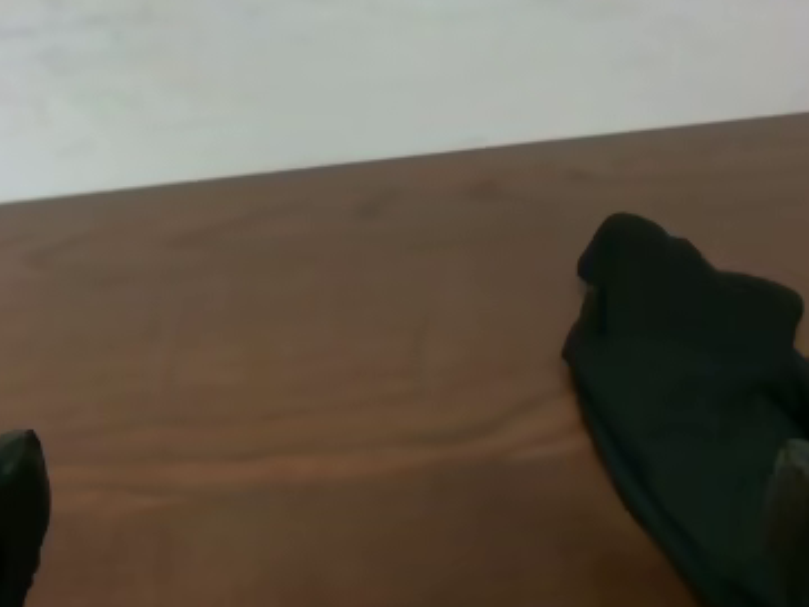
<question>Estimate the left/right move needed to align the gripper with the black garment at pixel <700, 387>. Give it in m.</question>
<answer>right 0.123 metres</answer>
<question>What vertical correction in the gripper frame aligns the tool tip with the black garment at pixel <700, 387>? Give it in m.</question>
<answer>down 0.118 metres</answer>
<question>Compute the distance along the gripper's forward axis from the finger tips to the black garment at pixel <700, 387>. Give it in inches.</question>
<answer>7.1 inches</answer>
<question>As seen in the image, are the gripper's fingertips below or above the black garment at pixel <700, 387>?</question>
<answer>below</answer>
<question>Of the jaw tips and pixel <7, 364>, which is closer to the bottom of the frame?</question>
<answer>the jaw tips</answer>
